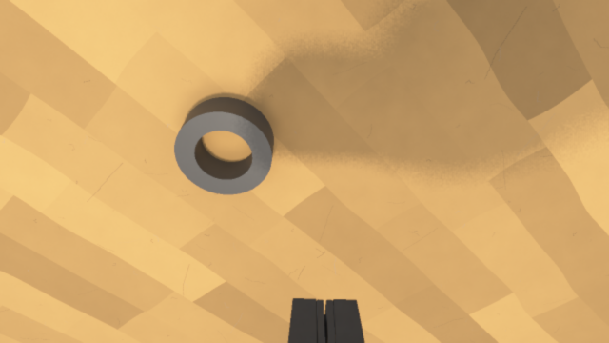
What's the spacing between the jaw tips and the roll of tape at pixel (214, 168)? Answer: About 12.1 cm.
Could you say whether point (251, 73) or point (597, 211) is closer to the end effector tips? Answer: Point (251, 73) is nearer.
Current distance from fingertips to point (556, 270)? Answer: About 24.3 cm.
